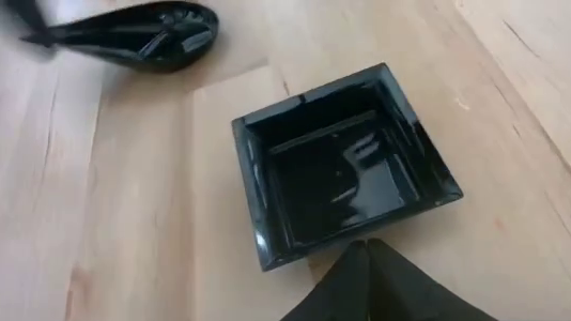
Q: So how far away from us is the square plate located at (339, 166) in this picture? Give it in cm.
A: About 12.7 centimetres.
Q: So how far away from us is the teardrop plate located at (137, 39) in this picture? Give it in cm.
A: About 17.0 centimetres.
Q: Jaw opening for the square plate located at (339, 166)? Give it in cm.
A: About 6.2 centimetres.
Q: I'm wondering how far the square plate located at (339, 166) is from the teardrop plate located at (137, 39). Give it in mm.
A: About 127 millimetres.
